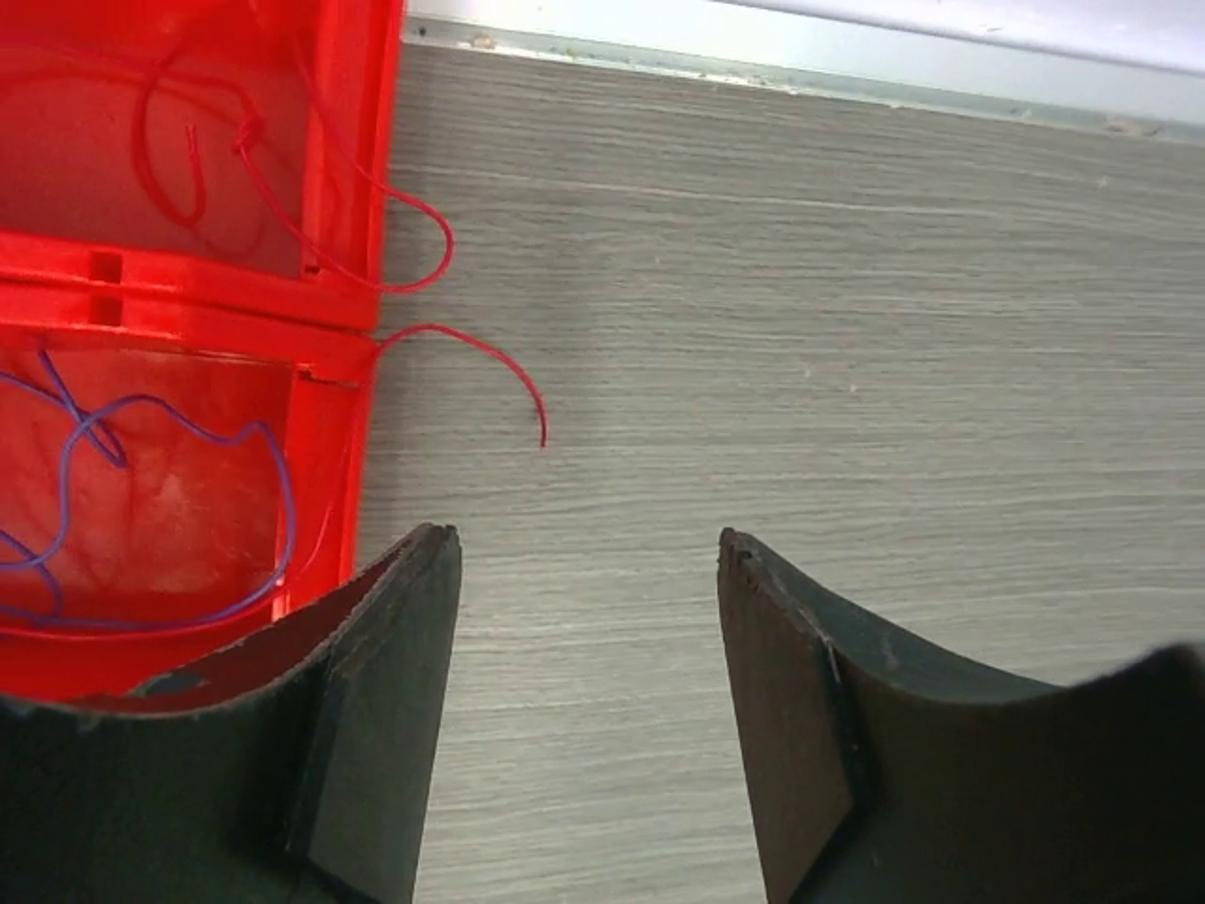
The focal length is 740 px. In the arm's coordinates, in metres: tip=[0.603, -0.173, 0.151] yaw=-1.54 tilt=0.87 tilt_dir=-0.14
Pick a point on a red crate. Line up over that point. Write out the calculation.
Red crate: at (85, 196)
Where the gripper would land: (520, 497)
Offset right in the image ≈ -0.141 m
Offset up in the image ≈ 0.099 m
Image right, in the arm's axes = (cos(yaw), sin(yaw)) = (cos(-1.54), sin(-1.54)) = (0.031, -1.000)
Image up, in the arm's axes = (-sin(yaw), cos(yaw)) = (1.000, 0.031)
Move = offset right × image right + offset up × image up = -0.141 × (0.031, -1.000) + 0.099 × (1.000, 0.031) = (0.095, 0.144) m
Goal = tip + move = (0.603, -0.173) + (0.095, 0.144) = (0.698, -0.029) m
Length of the move = √(0.095² + 0.144²) = 0.173 m
Already lined up (within 0.02 m)? 0.173 ≥ 0.02, so no
